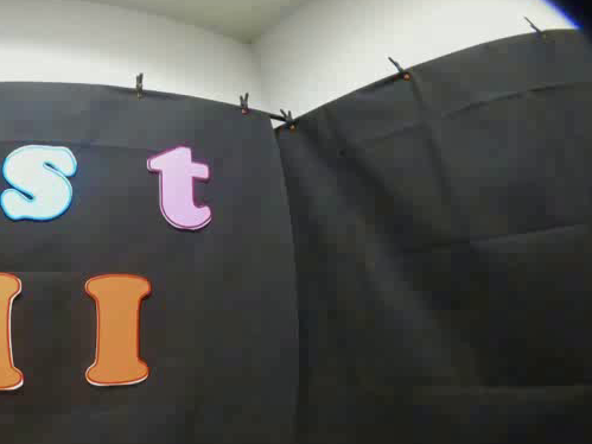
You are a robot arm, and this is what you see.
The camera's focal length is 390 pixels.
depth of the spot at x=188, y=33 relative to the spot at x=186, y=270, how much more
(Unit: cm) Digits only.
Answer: 86.8
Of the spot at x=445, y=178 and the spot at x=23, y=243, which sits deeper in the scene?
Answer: spot at x=445, y=178
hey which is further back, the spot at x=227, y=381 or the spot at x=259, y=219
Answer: spot at x=259, y=219
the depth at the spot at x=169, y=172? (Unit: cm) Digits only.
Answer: 104.9
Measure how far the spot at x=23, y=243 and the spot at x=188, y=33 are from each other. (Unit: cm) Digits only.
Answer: 165.4
